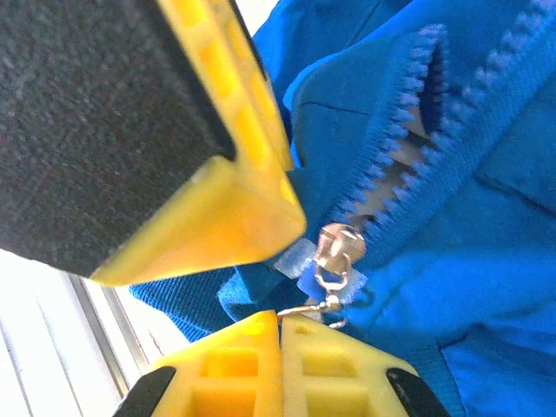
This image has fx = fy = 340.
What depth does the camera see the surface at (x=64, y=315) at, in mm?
about 190 millimetres
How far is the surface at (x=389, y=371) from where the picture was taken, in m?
about 0.062 metres
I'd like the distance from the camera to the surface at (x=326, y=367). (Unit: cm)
about 7.3 centimetres
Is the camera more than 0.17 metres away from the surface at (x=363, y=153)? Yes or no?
no
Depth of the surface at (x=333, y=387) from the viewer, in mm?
about 58 millimetres
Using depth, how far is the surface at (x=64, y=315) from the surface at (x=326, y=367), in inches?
about 7.0 inches
